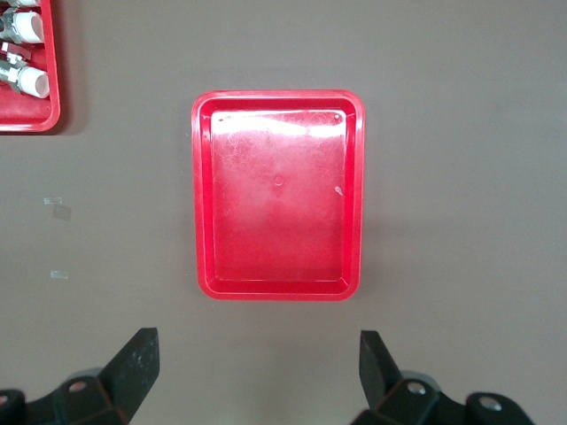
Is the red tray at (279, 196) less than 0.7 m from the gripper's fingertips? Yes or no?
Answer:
yes
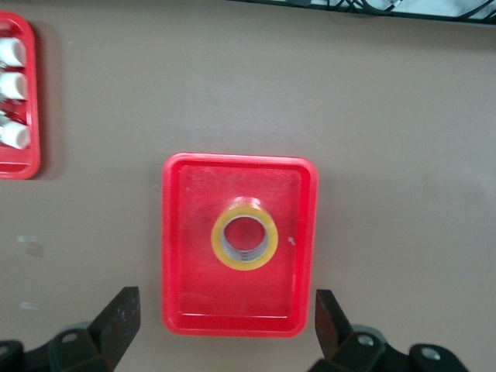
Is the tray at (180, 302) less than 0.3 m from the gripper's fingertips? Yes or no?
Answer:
no
